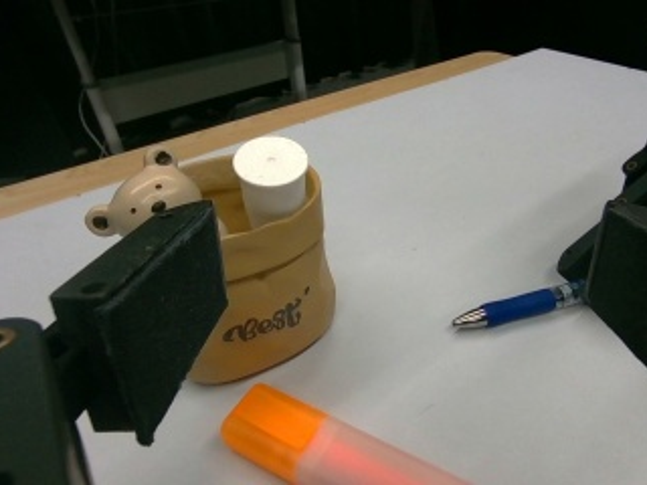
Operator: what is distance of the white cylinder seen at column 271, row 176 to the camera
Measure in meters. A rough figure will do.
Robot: around 0.15 meters
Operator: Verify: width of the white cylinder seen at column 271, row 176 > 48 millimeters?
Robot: nope
